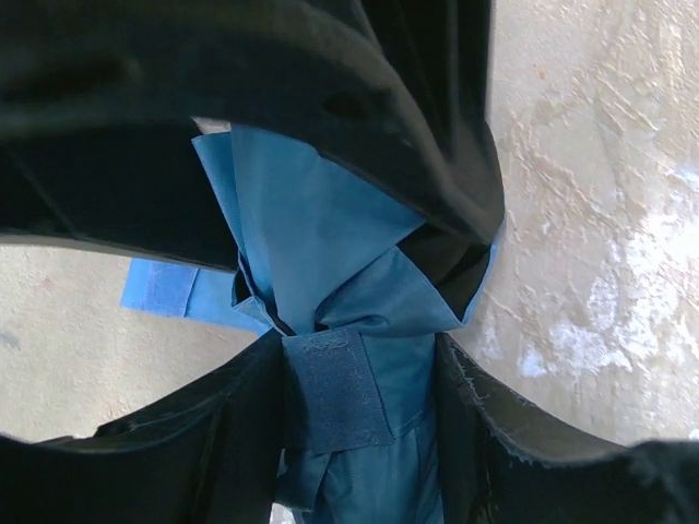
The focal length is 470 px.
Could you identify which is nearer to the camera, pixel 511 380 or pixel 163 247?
pixel 163 247

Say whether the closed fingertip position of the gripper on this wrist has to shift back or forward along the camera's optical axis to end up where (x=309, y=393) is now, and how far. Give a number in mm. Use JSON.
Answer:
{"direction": "back", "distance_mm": 34}

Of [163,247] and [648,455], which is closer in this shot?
[648,455]

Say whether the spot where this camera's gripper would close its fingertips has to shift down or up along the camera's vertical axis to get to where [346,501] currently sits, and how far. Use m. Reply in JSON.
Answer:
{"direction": "down", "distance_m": 0.033}

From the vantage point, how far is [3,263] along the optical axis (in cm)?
21.1

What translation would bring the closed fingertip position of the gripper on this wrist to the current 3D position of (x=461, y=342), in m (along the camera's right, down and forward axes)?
(0.034, 0.002, 0.009)

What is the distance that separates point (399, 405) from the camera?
4.47 inches

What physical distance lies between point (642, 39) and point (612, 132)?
3.7 centimetres

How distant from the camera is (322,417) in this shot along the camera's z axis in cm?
11.4

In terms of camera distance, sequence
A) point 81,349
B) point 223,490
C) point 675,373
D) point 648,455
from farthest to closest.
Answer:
1. point 81,349
2. point 675,373
3. point 223,490
4. point 648,455

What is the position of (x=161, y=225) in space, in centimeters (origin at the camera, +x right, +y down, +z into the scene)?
(-4.9, -1.0, 12.8)

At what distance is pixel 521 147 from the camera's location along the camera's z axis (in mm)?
163

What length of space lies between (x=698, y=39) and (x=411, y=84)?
0.452 ft

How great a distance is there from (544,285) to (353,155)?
10.4cm

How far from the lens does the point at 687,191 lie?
5.74 inches

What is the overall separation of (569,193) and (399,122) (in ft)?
0.363

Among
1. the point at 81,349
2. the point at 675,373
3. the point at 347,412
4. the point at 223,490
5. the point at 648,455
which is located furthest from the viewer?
the point at 81,349

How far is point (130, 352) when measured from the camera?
188mm

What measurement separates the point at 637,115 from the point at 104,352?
21.7 centimetres

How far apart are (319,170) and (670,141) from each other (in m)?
0.126

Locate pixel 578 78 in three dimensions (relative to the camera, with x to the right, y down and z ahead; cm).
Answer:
(8.2, -6.6, 16.2)

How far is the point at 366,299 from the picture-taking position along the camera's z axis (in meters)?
0.107

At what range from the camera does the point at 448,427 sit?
0.106 m

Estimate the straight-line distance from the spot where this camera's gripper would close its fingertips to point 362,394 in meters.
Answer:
0.038

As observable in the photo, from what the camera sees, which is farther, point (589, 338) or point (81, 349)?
point (81, 349)

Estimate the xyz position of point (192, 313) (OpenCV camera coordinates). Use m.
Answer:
(-0.060, 0.020, 0.185)

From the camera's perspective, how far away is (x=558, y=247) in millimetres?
154
